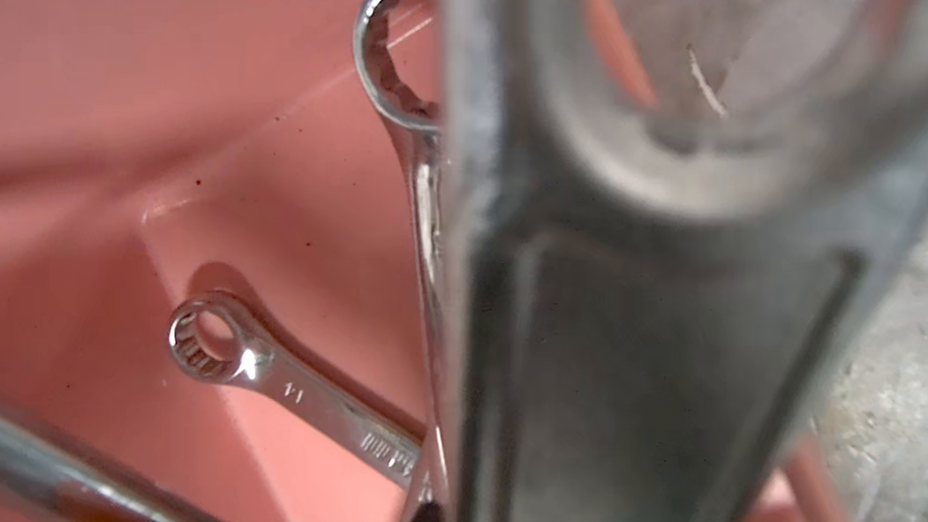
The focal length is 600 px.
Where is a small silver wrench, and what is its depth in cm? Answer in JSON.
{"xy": [266, 366], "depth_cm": 15.6}
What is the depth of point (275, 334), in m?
0.159
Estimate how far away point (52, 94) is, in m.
0.103
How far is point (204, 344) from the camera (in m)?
0.159
